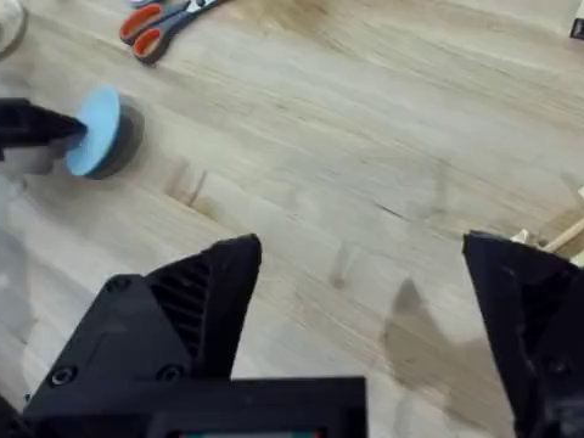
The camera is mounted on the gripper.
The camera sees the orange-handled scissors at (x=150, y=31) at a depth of 563 mm.
